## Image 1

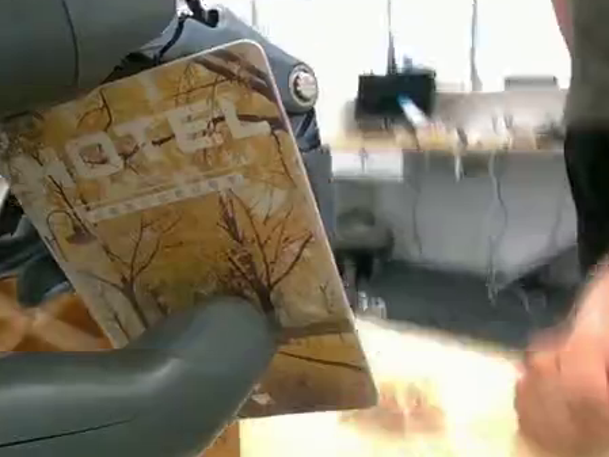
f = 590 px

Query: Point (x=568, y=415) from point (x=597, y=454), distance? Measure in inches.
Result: Approx. 2.1in.
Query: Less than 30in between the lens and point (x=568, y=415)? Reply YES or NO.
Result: YES.
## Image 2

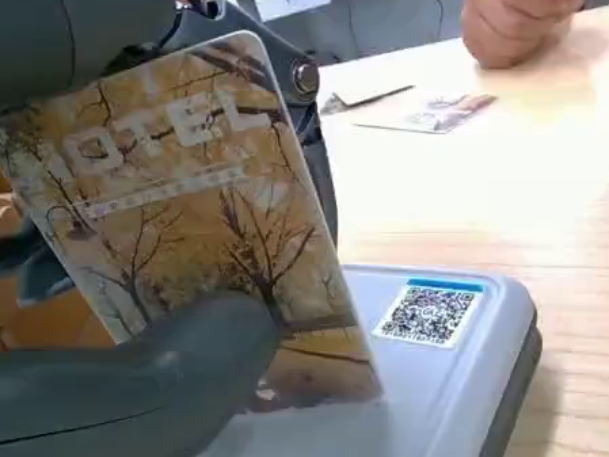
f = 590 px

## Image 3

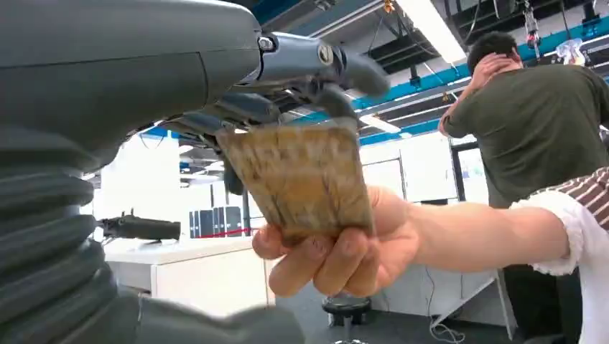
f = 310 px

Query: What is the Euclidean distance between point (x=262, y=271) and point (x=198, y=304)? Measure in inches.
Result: Approx. 4.5in.
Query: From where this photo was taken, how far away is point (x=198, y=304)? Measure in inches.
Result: Approx. 17.3in.
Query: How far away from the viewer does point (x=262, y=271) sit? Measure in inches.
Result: Approx. 20.5in.
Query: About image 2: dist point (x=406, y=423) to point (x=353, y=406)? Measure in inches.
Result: Approx. 0.6in.
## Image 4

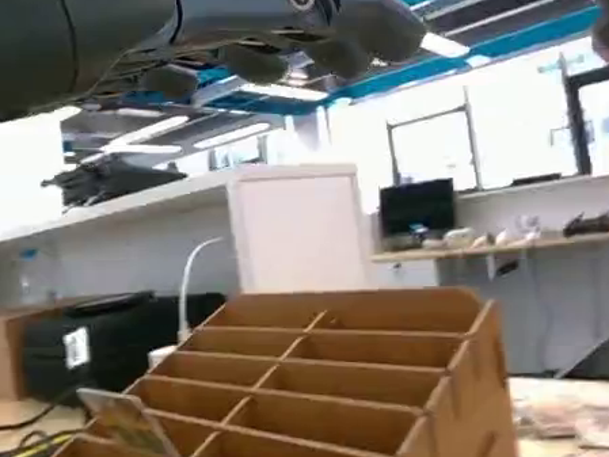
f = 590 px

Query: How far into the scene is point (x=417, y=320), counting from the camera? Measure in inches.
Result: Approx. 11.7in.
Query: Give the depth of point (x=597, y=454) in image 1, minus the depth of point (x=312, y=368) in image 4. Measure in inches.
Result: 5.5in.
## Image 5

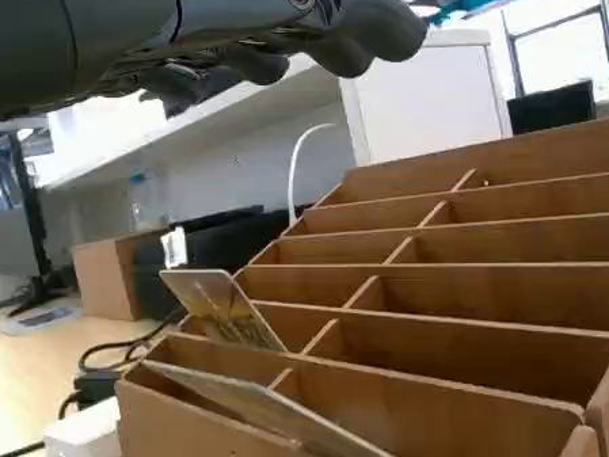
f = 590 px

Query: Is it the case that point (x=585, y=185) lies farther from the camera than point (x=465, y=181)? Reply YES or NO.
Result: NO.
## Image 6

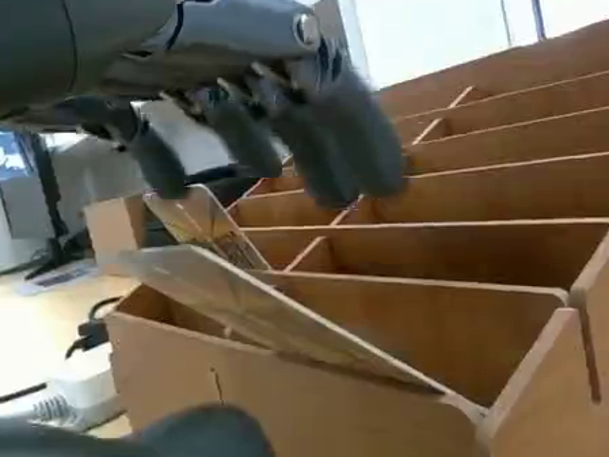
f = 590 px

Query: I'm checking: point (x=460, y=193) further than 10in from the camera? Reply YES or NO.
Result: NO.
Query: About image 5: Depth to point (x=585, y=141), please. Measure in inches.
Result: Approx. 8.7in.
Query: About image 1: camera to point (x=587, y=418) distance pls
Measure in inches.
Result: Approx. 15.5in.
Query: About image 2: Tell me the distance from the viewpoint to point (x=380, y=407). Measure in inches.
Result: Approx. 5.9in.
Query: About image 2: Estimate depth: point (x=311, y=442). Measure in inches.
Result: Approx. 5.8in.
